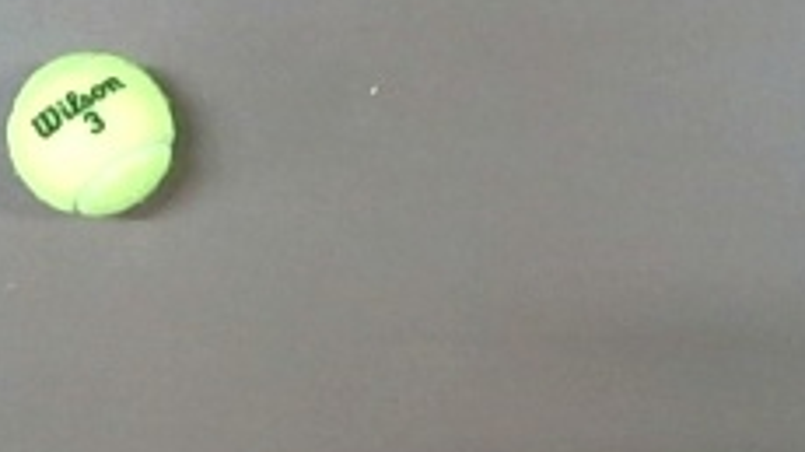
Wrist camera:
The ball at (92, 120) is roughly 6.7 cm across.
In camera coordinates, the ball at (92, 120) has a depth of 54.7 cm.
